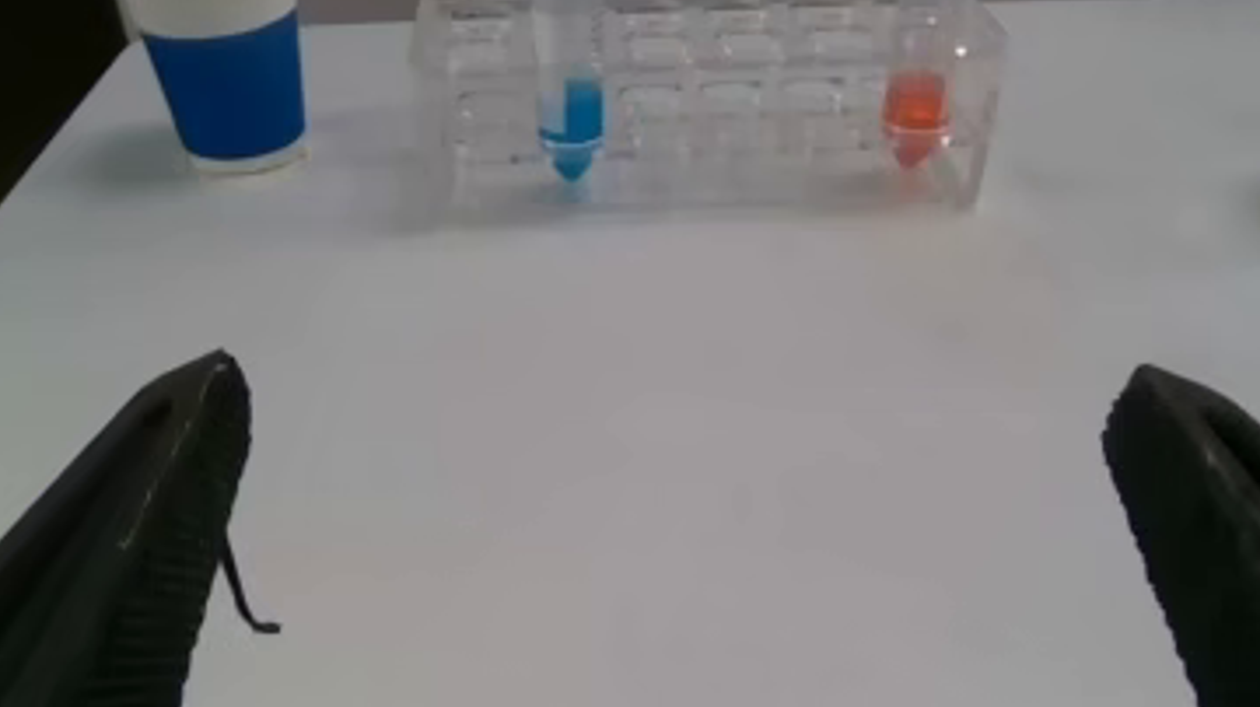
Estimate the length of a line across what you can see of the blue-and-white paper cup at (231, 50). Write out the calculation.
True span ≈ 6.3 cm
Opposite edges: (149, 54), (296, 47)
Span in the image = √((296 − 149)² + (54 − 47)²) = 147 px
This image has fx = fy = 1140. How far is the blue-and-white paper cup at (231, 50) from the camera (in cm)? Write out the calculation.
Distance = focal length × true span / span in the image = 1140 × 6.3 / 147 = 48.9 cm
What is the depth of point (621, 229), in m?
0.476
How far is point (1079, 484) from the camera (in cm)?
35.2
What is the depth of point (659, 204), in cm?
48.8
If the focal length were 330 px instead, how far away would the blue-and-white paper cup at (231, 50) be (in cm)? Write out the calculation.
Distance = focal length × true span / span in the image = 330 × 6.3 / 147 = 14.1 cm
